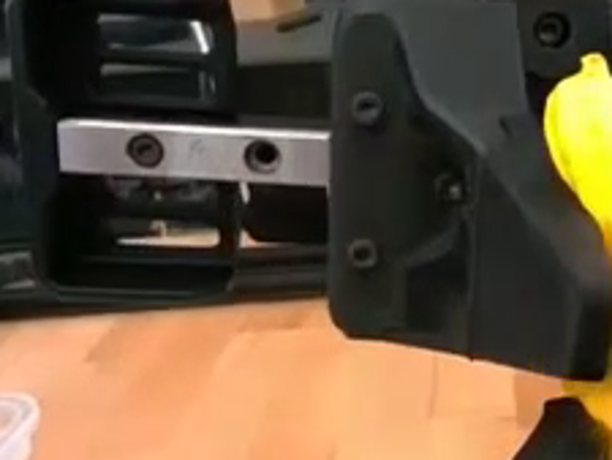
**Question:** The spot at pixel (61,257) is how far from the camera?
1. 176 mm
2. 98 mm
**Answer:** 1

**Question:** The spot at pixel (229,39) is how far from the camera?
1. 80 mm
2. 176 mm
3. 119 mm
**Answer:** 2

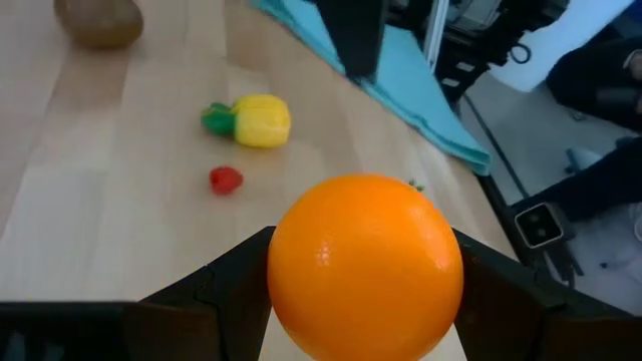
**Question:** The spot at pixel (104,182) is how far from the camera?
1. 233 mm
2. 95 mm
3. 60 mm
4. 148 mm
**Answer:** 1

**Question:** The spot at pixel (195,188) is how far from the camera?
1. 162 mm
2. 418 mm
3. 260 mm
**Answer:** 3

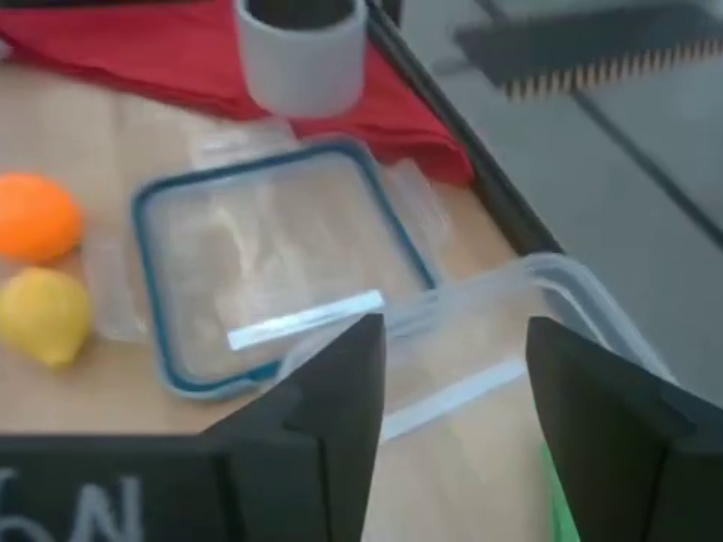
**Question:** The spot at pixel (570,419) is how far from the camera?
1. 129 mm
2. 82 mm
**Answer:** 2

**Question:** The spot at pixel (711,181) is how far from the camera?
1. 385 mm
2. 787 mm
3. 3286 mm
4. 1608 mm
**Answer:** 4

